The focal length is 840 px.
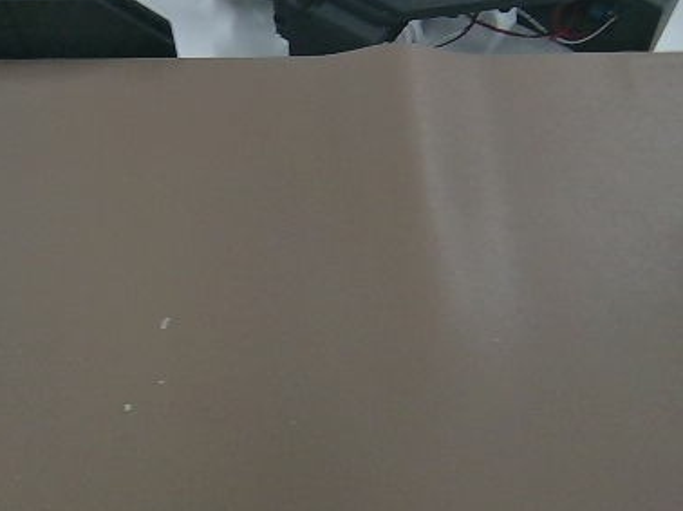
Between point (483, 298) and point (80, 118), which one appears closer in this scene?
point (483, 298)

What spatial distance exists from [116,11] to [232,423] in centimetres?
28.5

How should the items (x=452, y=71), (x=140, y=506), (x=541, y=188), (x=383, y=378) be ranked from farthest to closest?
(x=452, y=71)
(x=541, y=188)
(x=383, y=378)
(x=140, y=506)

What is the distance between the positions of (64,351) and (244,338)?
0.346ft

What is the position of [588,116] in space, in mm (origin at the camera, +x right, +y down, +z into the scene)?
(157, -89, 562)

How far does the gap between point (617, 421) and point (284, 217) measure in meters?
0.221

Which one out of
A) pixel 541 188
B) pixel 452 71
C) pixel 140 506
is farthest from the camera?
pixel 452 71

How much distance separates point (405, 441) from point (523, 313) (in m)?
0.104

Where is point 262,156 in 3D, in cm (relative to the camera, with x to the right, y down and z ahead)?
(-5.1, -6.4, 54.2)

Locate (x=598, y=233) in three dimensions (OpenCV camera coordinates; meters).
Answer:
(0.153, -0.013, 0.521)

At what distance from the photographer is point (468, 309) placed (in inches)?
19.46

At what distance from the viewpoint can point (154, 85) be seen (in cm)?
56.7

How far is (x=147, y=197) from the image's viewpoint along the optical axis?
0.524 m

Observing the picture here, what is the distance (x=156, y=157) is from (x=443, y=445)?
254 millimetres

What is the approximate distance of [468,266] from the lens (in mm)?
508

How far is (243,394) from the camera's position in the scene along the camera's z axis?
46.5 centimetres

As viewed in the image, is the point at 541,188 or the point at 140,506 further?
the point at 541,188

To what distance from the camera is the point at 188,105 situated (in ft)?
1.838

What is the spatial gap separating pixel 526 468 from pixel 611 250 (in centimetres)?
14.6

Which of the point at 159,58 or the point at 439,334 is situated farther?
the point at 159,58

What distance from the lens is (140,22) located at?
1.844ft

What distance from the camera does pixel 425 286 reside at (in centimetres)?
50.0

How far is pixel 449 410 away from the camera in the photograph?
46.5 cm
